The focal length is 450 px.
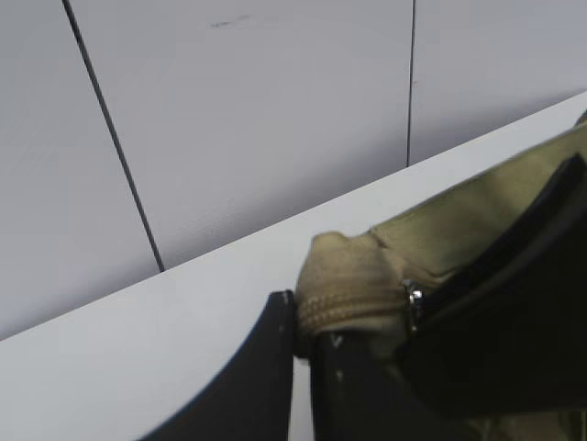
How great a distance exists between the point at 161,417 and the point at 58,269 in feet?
0.676

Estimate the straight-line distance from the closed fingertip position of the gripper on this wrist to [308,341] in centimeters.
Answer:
2.5

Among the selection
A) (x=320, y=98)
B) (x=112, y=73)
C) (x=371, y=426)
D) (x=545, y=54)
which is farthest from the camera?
(x=545, y=54)

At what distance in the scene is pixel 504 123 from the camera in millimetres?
748

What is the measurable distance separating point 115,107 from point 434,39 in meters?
0.398

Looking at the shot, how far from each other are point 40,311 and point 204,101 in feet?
0.898

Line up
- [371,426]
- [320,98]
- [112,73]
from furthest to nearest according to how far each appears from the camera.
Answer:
1. [320,98]
2. [112,73]
3. [371,426]

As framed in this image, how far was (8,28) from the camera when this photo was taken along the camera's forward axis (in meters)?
0.341

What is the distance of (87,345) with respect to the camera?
403 millimetres

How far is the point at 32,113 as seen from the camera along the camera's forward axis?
1.240 feet

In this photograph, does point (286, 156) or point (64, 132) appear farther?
point (286, 156)

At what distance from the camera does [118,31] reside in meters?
0.384

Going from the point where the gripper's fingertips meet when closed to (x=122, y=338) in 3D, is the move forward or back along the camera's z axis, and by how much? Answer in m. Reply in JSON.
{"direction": "forward", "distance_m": 0.287}

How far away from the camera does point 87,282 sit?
0.481m

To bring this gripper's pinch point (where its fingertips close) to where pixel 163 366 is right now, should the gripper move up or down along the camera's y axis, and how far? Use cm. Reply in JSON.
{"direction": "down", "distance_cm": 10.0}

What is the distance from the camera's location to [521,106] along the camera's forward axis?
0.748 m

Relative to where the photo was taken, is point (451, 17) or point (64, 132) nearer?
point (64, 132)

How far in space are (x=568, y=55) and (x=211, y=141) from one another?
2.039ft

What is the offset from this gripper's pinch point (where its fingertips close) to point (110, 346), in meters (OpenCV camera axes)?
(-0.166, 0.090, 0.280)

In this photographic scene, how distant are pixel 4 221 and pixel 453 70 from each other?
0.564m

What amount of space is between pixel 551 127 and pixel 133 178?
0.587m

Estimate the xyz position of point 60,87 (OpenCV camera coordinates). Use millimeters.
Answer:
(-197, -100, 380)

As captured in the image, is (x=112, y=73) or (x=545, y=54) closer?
(x=112, y=73)

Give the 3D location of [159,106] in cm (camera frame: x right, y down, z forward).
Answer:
(-13.2, -9.7, 43.4)

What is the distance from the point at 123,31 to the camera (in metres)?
0.386

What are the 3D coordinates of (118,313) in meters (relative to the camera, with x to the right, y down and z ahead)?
(-0.169, 0.101, 0.431)

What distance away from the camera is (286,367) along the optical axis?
8.4 cm
